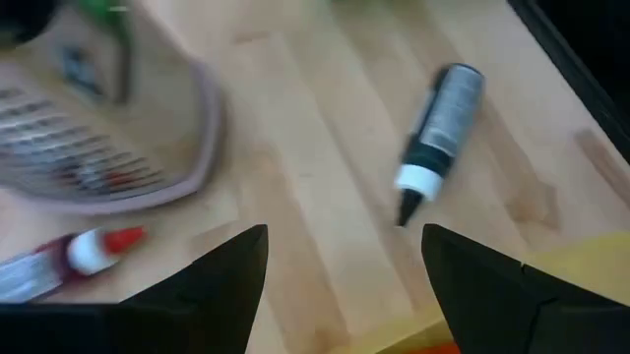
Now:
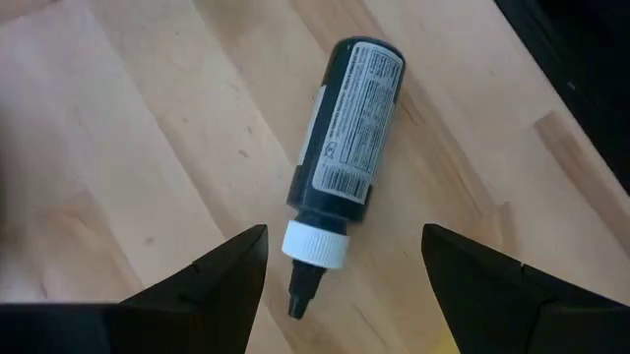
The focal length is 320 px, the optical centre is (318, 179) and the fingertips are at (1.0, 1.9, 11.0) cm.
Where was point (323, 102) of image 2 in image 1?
[429, 97]
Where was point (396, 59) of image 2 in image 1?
[478, 76]
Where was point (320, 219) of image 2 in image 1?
[425, 161]
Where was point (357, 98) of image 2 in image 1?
[452, 96]
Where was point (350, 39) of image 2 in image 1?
[449, 64]
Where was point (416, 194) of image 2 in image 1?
[484, 170]
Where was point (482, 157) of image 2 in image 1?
[534, 152]
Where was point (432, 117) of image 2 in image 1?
[498, 123]
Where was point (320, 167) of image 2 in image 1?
[427, 131]
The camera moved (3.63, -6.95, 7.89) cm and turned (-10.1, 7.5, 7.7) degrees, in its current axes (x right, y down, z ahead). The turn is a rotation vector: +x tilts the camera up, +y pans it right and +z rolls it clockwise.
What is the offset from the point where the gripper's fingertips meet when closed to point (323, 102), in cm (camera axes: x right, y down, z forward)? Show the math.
In image 1: (429, 97)
Lens distortion: small
With the camera's turn undone = (429, 97) rotated by (10.1, -7.5, -7.7) degrees = (374, 25)
Parallax in y = 25 - 102 = -77 px
Pixels from centre = 25 - 179 = -154 px
Depth = (focal length * move down - pixels from centre * move ahead) / parallax = (320 * (-6.95) - (-154) * 7.89) / (-77) = (-2224 - (-1215.06)) / (-77) = -1008.94 / (-77) = 13.1 cm
Right of the camera = (x - centre x) * depth / focal length = (323 - 318) * 13.1 / 320 = 0.2 cm
Down from the camera = (y - centre y) * depth / focal length = (102 - 179) * 13.1 / 320 = -3.2 cm
From the fingertips = (right, down, depth) - fingertips = (0.2, -3.2, 13.1) - (1.0, 1.9, 11.0) = (-0.8, -5.1, 2.1) cm
If I closed now, would that point be between the fingertips? no
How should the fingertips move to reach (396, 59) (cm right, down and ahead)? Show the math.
In image 1: (478, 76)
Lens distortion: small
With the camera's turn undone = (478, 76) rotated by (10.1, -7.5, -7.7) degrees = (420, -2)
Parallax in y = -2 - 59 = -61 px
Pixels from centre = -2 - 179 = -181 px
Depth = (focal length * move down - pixels from centre * move ahead) / parallax = (320 * (-6.95) - (-181) * 7.89) / (-61) = (-2224 - (-1428.09)) / (-61) = -795.91 / (-61) = 13.0 cm
Right of the camera = (x - centre x) * depth / focal length = (396 - 318) * 13.0 / 320 = 3.2 cm
Down from the camera = (y - centre y) * depth / focal length = (59 - 179) * 13.0 / 320 = -4.9 cm
From the fingertips = (right, down, depth) - fingertips = (3.2, -4.9, 13.0) - (1.0, 1.9, 11.0) = (2.2, -6.8, 2.0) cm
If I closed now, would that point be between the fingertips? no
